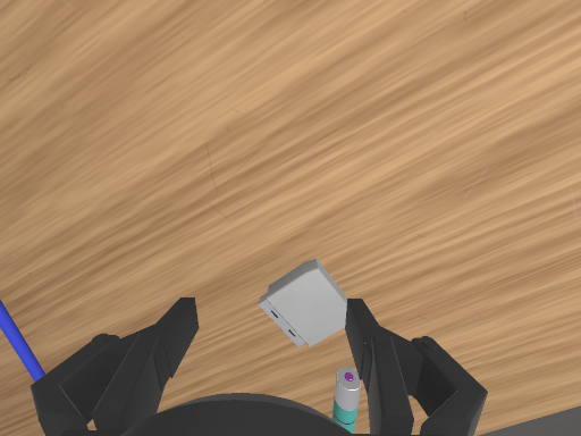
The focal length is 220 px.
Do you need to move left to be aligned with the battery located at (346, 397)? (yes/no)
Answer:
No
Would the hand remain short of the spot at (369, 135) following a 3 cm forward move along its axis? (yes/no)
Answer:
No
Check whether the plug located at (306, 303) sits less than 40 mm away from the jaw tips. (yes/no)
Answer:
Yes
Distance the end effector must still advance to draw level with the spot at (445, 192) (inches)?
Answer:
0.6 in
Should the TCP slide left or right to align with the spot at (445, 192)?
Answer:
Right
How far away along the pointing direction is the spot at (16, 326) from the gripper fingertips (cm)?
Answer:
1.9 cm
